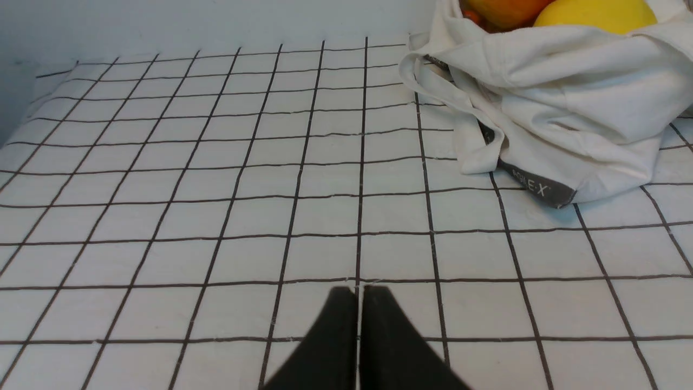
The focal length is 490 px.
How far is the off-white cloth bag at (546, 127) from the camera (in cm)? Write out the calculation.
True span ≈ 12.0 cm
Opposite edges: (546, 27), (546, 202)
Apparent span = 202 − 27 = 175 px
Depth = focal length × true span ÷ apparent span = 490 × 12.0 ÷ 175 = 33.6 cm
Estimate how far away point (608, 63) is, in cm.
32.5
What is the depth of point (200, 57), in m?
0.553
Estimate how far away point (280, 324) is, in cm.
27.9
